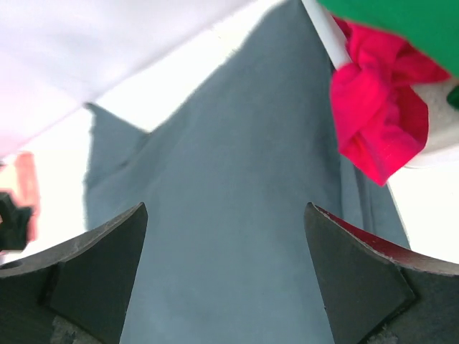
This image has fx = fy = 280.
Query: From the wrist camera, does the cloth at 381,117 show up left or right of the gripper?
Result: Right for the cloth at 381,117.
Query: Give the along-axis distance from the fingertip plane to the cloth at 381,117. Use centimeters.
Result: 12.2 cm from the fingertips.
